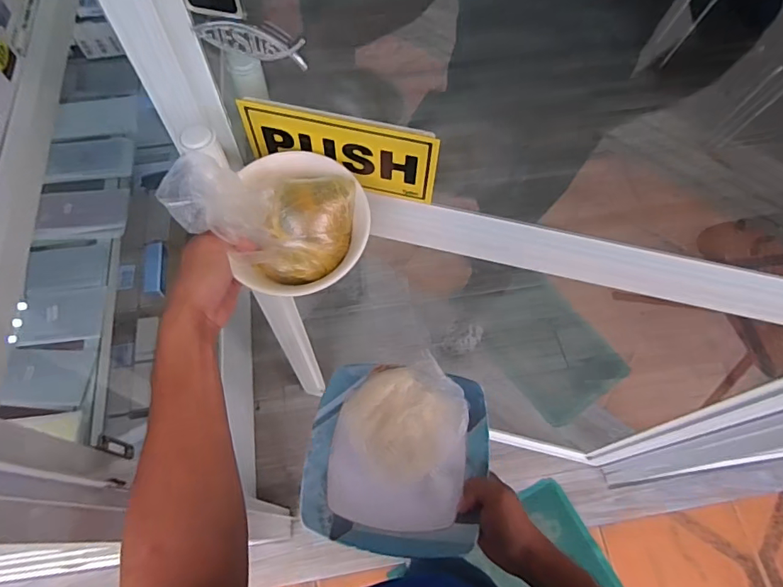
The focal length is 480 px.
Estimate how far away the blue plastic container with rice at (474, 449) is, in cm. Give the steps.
Endpoints: (375, 364), (375, 553)
Actual span ≈ 21.8 cm
Apparent span = 553 - 364 = 189 px
Distance = focal length · actual span / apparent span = 480 · 21.8 / 189 = 55.4 cm
